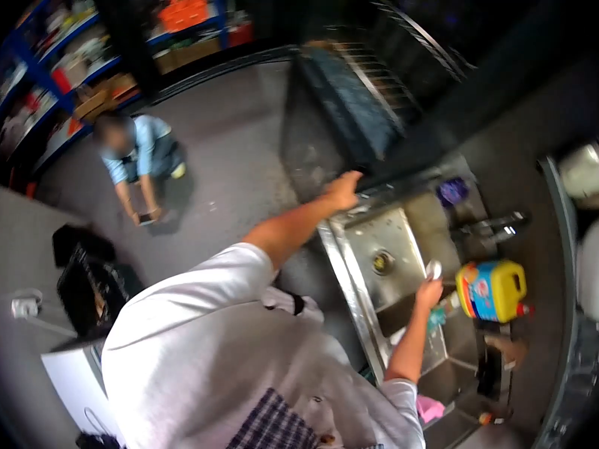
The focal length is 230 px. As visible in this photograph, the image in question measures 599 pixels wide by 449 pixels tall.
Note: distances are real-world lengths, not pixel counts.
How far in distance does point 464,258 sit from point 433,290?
1.084 feet

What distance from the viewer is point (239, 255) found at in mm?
288

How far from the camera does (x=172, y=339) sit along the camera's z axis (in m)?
0.14

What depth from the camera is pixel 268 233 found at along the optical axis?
1.190 ft

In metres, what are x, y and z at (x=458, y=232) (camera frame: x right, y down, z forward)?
(0.603, 0.027, 0.725)

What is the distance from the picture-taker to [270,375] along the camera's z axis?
0.626 ft

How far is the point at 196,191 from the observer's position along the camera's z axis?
133.8 cm

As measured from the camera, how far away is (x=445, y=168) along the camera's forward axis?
2.326ft

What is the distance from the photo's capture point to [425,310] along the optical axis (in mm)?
501

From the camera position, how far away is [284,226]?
374 mm

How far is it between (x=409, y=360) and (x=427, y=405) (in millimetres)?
564

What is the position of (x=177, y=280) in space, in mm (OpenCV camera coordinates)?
(-124, 56, 206)

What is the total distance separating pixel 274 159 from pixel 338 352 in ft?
4.63

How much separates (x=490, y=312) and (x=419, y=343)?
36.2 centimetres

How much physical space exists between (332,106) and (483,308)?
32.52 inches

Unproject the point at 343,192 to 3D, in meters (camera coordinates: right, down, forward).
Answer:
(0.107, -0.079, 0.551)

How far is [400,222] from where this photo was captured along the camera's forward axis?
1.00 meters

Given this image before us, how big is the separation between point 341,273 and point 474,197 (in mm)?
555
